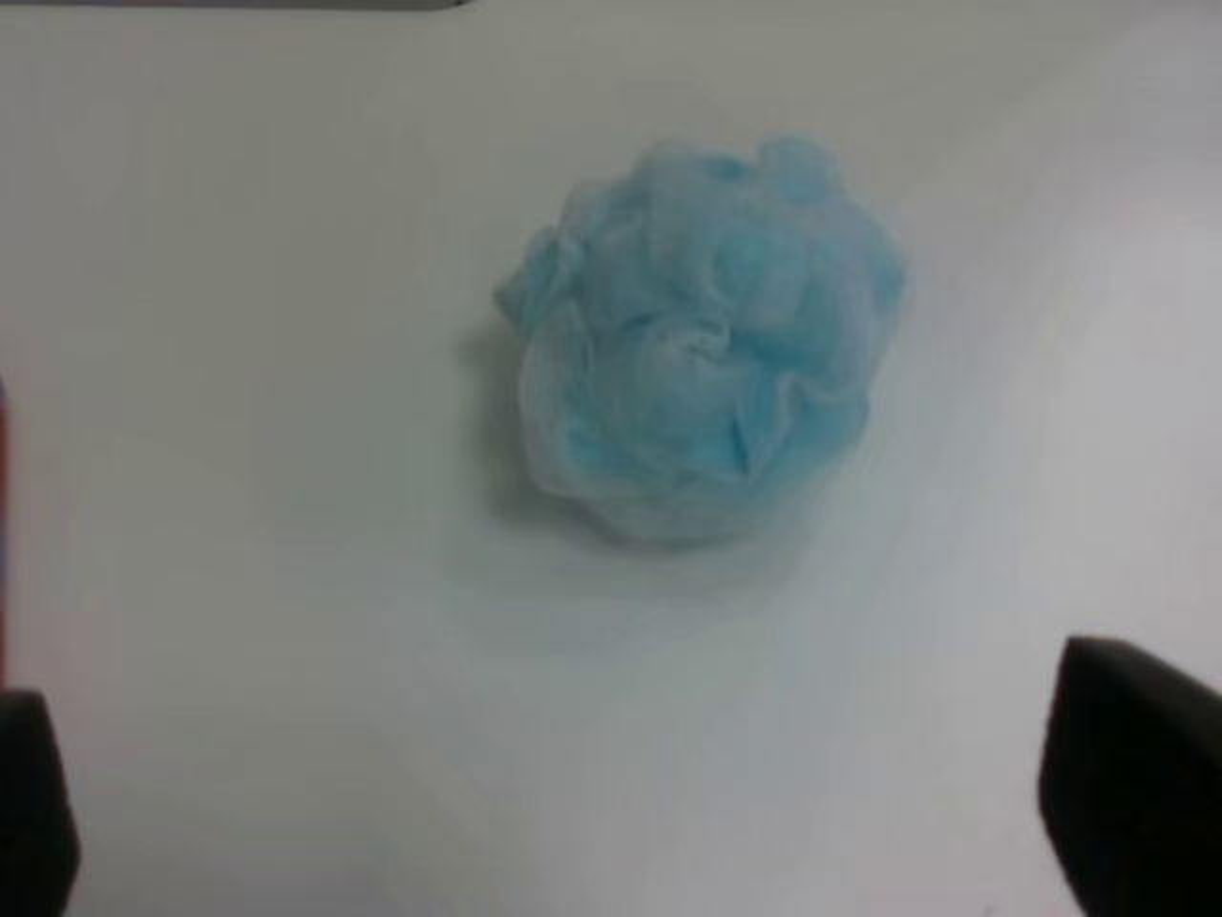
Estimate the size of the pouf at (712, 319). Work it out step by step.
Real span ≈ 13.2 cm
Edges: (529, 464), (857, 207)
Span in pixels = √((857 − 529)² + (464 − 207)²) = 417 px
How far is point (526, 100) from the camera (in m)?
0.536
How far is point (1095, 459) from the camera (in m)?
0.415
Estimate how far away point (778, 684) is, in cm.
37.8
